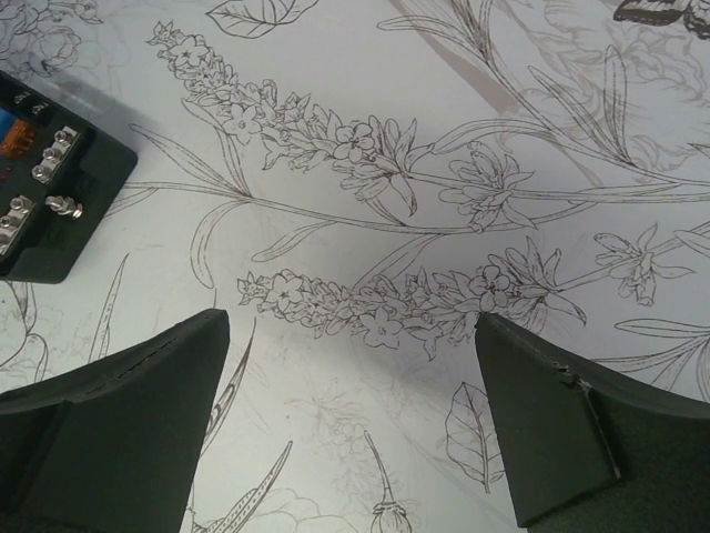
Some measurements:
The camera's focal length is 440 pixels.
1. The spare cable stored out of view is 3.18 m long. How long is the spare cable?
The spare cable is 3.18 m long.
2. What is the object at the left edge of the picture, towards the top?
It is a dark electronic module with metal screw terminals.
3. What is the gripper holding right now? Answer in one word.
Nothing
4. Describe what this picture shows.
Two dark gripper fingers are open above a pale surface printed with line drawings of flowers and leaves, with part of a dark electronic module at the left edge.
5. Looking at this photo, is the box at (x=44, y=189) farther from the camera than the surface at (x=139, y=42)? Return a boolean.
False
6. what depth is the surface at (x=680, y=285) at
8.0 inches.
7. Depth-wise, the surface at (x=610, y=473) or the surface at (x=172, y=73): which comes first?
The surface at (x=610, y=473).
